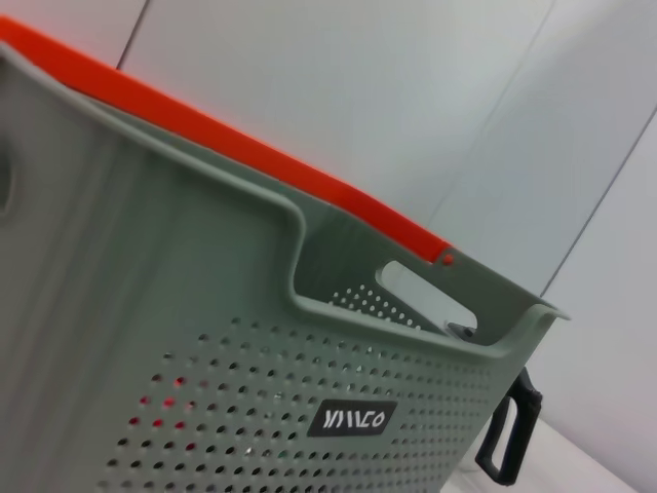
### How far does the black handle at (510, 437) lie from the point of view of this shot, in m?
0.576 m from the camera.

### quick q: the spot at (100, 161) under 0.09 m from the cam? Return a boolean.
false

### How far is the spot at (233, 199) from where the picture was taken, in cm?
It's roughly 22.1 cm from the lens.

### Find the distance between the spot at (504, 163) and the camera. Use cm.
That's 75.4 cm.

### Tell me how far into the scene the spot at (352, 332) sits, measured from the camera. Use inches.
It's roughly 11.4 in from the lens.

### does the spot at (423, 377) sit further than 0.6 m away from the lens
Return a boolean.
false

